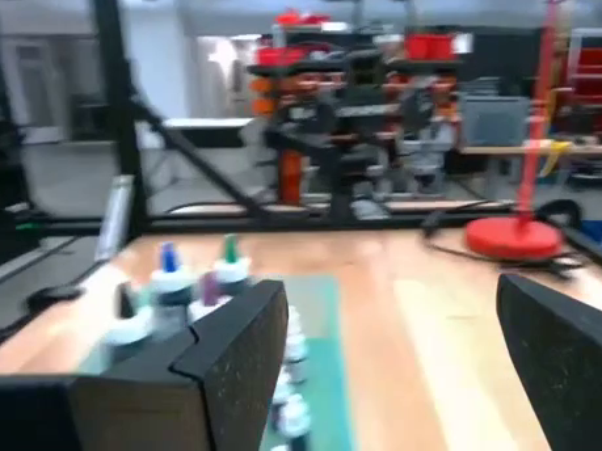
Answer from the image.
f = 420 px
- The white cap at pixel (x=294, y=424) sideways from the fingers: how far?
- 2.0 inches left
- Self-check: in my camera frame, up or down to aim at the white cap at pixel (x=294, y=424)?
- down
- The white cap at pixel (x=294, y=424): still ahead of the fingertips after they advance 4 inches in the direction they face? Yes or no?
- yes
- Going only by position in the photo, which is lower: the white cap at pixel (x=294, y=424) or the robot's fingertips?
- the white cap at pixel (x=294, y=424)
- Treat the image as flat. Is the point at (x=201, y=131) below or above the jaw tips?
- above
